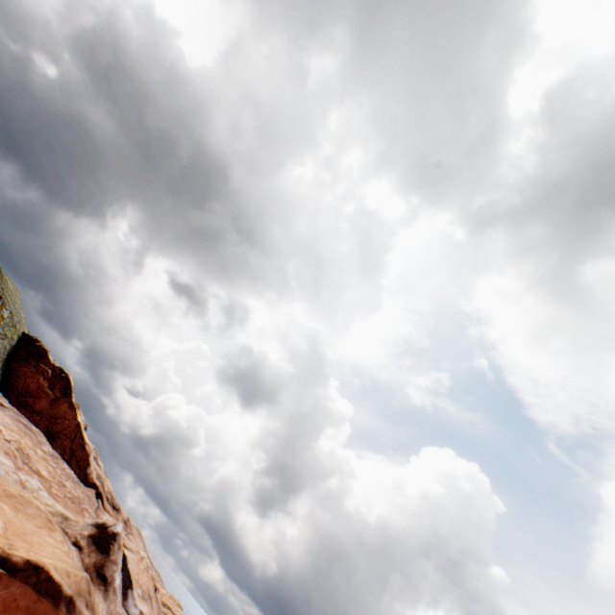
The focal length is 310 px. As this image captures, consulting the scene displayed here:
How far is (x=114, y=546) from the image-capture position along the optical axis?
2291cm

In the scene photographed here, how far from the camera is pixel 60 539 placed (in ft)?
40.3

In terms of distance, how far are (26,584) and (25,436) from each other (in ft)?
97.4

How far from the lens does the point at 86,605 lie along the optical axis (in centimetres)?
964

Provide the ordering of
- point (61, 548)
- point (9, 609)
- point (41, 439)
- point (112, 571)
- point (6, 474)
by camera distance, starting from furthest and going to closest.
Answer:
point (41, 439) → point (112, 571) → point (6, 474) → point (61, 548) → point (9, 609)

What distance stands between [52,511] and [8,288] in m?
43.1

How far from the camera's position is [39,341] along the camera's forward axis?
48.5 metres

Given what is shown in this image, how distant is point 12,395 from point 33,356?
673 cm

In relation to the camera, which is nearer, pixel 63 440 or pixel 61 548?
pixel 61 548

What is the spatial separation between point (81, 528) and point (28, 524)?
1540cm

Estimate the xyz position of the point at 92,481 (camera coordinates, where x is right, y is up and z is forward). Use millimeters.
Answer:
(-32827, -26658, 47000)

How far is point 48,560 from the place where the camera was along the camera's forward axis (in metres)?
9.34

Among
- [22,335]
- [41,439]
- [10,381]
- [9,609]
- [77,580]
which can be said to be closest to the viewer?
[9,609]

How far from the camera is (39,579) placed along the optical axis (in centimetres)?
849

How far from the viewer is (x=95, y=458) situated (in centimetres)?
6228

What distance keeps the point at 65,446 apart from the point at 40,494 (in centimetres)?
2597

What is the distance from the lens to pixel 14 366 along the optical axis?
44281mm

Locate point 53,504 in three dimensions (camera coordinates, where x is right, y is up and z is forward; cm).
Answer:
(-1948, -1513, 2356)

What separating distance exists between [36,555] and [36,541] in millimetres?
1929

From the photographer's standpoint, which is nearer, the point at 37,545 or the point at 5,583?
the point at 5,583

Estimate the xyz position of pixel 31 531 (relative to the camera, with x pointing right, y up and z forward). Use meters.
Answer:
(-9.49, -7.71, 10.56)

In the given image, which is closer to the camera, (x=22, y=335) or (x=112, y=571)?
(x=112, y=571)

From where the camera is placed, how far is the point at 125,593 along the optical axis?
2683cm
